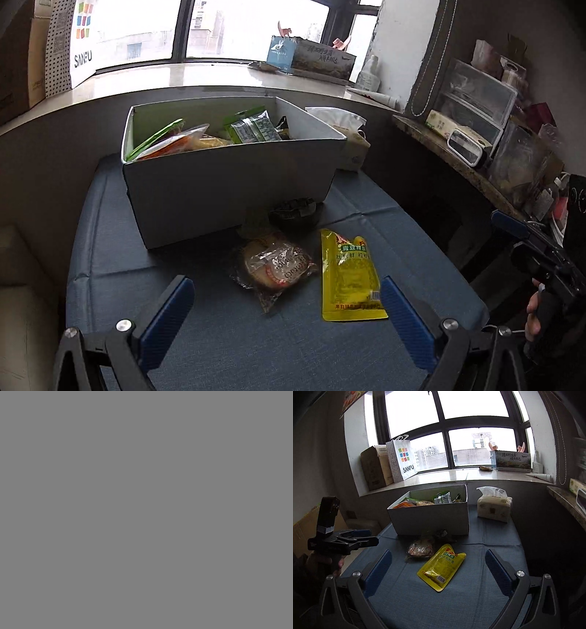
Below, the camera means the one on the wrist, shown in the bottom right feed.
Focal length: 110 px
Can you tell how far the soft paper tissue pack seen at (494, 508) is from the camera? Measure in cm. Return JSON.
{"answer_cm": 38.9}

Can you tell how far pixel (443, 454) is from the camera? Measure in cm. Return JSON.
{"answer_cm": 101.3}

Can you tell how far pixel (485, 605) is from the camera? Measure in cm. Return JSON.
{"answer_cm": 16.3}

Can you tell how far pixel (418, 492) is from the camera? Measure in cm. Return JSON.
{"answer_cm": 55.5}

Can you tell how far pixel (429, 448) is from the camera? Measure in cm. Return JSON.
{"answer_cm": 101.6}

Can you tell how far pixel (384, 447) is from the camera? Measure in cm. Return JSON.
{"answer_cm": 80.1}

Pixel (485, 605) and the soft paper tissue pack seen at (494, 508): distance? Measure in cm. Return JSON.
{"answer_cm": 33.4}

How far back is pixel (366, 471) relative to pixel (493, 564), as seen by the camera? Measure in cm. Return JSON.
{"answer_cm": 74.8}

